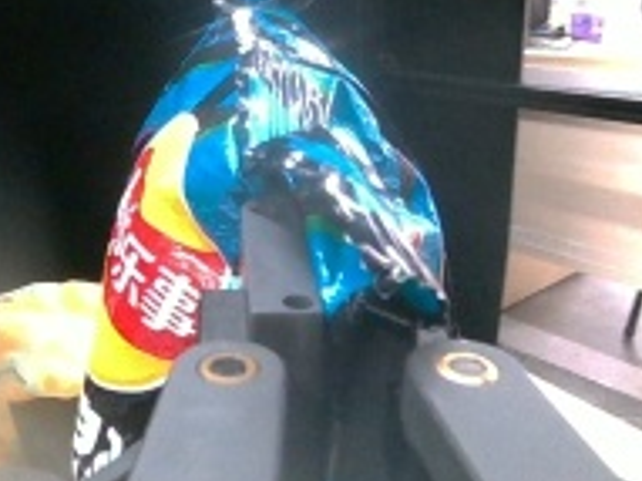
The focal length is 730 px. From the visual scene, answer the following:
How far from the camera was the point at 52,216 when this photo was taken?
1.427 metres

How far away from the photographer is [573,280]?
2.270m

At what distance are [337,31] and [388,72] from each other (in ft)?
0.504

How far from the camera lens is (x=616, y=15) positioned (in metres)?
1.830

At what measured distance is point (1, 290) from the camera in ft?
4.580

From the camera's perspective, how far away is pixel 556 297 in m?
2.186

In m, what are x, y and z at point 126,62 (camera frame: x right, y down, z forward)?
(-0.402, -0.366, 1.452)

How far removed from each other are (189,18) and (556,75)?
74.7cm

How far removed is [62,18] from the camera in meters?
1.345

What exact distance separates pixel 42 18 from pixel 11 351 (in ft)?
3.413

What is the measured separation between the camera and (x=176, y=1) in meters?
1.495

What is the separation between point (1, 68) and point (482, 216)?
977 millimetres

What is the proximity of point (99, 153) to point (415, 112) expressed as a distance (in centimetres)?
65.9

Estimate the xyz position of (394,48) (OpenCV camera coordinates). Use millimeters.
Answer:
(153, -408, 1561)

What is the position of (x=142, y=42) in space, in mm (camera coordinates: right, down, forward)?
(-371, -412, 1468)

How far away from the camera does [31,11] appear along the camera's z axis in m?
1.305

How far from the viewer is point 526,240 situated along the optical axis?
1871 mm
